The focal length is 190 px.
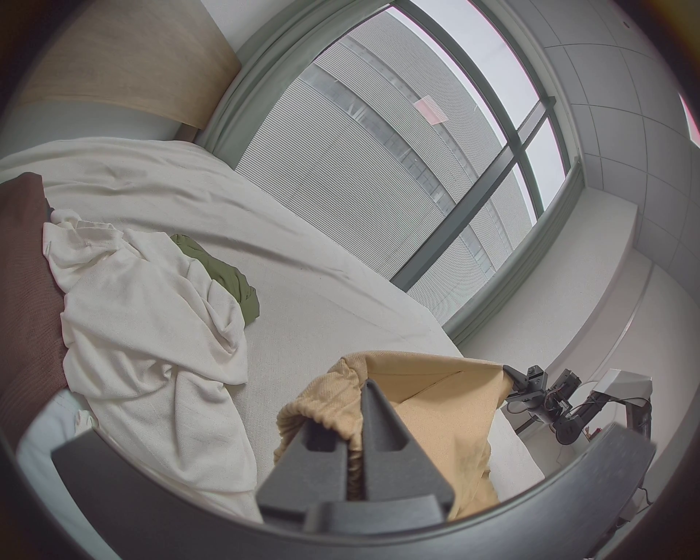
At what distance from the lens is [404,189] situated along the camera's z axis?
116.2 centimetres

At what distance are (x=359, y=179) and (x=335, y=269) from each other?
72.6 cm

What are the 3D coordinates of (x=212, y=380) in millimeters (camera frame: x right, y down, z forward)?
(-110, 80, 119)

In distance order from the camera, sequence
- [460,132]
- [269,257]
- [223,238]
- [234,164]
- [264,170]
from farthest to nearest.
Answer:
[460,132]
[264,170]
[234,164]
[269,257]
[223,238]

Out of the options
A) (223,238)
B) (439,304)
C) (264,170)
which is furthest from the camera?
(439,304)

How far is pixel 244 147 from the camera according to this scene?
0.754m

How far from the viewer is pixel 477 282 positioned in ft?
5.179

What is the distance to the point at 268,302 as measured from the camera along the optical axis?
0.954 feet

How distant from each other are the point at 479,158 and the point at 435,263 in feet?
3.053

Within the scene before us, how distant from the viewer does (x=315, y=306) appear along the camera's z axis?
0.379 meters

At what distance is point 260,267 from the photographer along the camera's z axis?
0.346 m

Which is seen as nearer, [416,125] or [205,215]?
[205,215]

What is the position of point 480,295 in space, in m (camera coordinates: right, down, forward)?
(1.196, 0.134, 1.513)

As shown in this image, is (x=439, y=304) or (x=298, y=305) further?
(x=439, y=304)

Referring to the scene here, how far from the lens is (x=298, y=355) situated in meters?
0.251

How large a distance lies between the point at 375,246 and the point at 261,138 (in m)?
0.992

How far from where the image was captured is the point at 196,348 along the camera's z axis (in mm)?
122

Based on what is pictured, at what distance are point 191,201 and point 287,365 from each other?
405mm

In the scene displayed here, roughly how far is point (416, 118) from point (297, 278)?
4.198 feet

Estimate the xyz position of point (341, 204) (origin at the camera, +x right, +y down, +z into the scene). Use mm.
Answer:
(-54, -472, 1120)

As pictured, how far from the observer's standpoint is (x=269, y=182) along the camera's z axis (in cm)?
95.2

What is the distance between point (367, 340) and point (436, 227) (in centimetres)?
125.3

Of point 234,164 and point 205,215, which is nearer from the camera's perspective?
point 205,215
